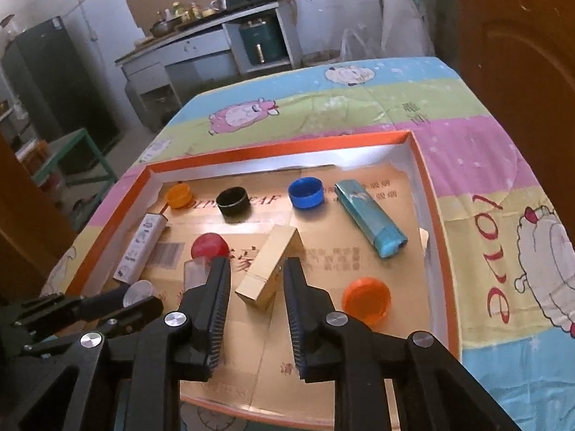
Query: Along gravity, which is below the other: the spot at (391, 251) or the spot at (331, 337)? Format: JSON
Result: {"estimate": "spot at (391, 251)"}
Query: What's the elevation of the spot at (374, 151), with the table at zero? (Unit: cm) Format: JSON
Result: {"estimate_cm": 1.8}
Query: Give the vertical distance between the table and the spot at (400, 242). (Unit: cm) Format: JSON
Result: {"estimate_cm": 1.9}
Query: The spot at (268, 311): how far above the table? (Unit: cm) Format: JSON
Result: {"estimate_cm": 0.0}
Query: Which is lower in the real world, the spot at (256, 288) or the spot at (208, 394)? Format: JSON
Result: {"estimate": "spot at (208, 394)"}
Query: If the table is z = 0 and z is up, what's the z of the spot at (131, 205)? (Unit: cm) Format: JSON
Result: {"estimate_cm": 1.8}
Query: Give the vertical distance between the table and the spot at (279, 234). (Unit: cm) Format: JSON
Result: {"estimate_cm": 2.5}
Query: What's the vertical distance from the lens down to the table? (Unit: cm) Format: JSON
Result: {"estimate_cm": 17.2}
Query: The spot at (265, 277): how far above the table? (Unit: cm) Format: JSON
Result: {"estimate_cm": 2.2}
